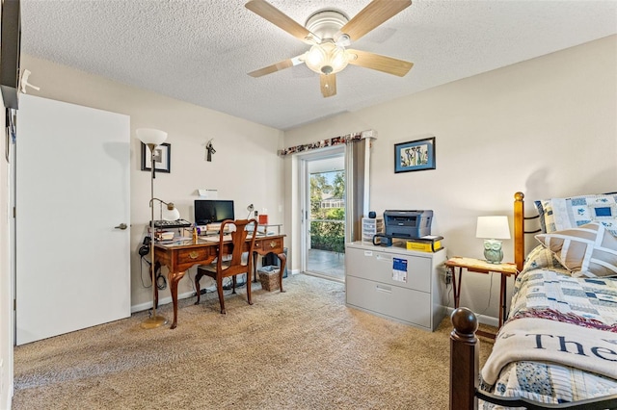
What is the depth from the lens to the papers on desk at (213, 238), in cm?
292.0
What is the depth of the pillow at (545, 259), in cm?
183.7
